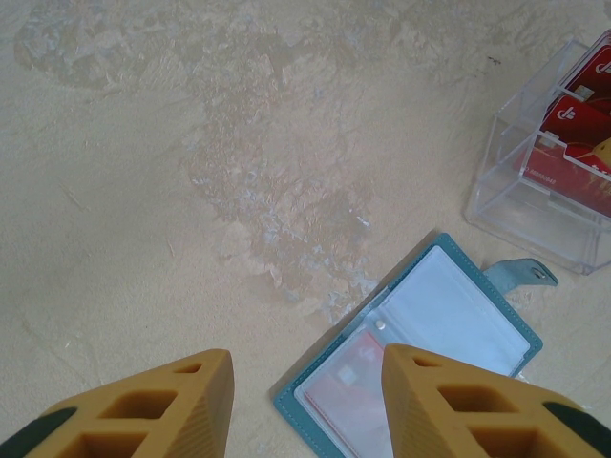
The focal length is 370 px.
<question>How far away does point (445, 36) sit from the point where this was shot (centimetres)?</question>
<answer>29.9 centimetres.</answer>
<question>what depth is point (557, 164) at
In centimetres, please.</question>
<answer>25.9 centimetres.</answer>
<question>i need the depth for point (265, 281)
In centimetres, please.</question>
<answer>23.5 centimetres.</answer>
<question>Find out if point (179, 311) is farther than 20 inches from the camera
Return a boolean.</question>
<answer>False</answer>
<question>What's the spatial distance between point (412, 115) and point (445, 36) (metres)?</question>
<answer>0.081 metres.</answer>
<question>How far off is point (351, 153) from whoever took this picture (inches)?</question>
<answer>10.4 inches.</answer>
